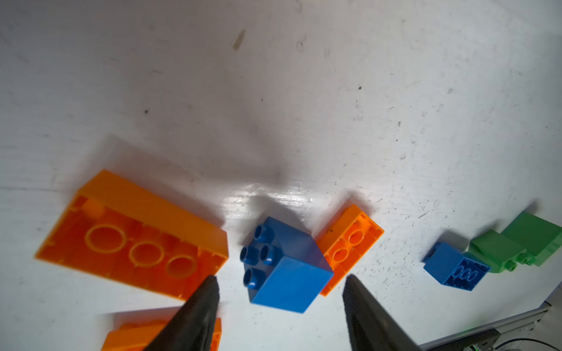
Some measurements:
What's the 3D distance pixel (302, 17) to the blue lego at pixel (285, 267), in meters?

0.111 m

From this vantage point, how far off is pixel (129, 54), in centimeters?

7.6 cm

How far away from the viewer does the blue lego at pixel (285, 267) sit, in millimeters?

100 mm

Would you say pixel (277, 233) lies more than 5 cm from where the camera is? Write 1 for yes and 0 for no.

1

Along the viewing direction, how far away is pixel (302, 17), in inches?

3.5 in

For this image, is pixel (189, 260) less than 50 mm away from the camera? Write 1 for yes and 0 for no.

0

